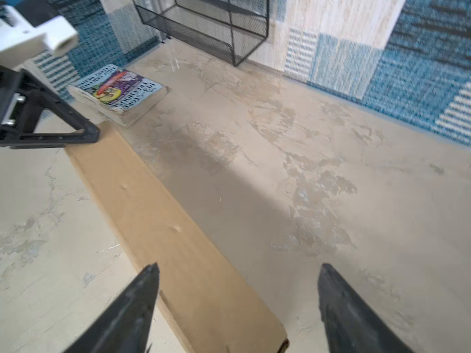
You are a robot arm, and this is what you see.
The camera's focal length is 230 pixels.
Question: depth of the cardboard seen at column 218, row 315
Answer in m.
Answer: About 0.148 meters.

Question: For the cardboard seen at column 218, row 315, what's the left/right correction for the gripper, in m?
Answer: Close to 0.012 meters left.

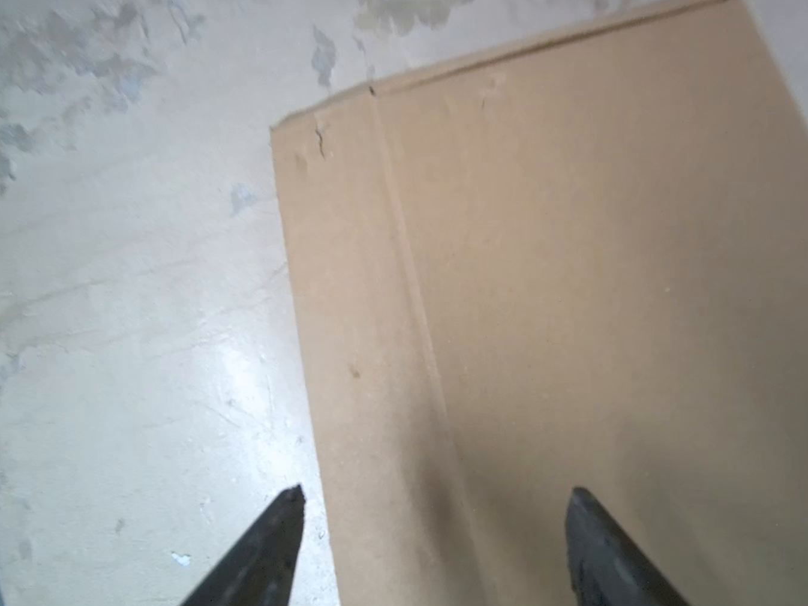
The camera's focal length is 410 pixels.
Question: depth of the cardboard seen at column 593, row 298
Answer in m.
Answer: About 0.147 meters.

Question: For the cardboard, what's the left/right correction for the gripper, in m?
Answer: Close to 0.060 meters right.

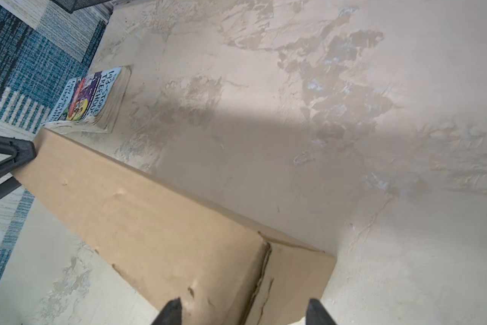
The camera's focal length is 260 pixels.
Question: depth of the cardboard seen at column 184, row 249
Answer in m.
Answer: About 0.129 meters.

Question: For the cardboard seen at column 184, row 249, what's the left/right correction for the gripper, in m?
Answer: Close to 0.028 meters left.

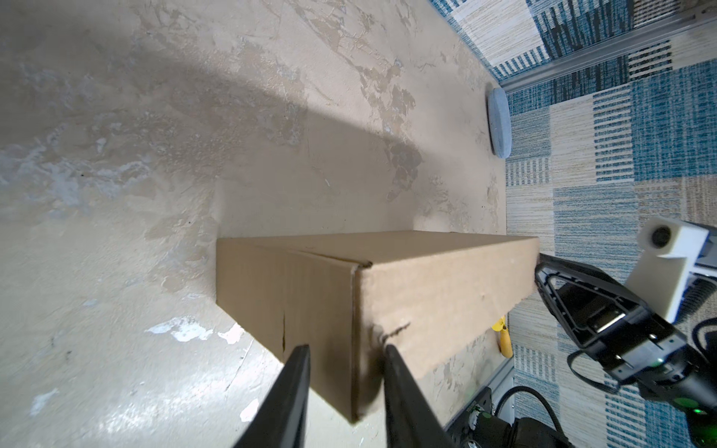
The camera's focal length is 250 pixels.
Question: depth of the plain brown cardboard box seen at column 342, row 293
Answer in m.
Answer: About 0.086 meters.

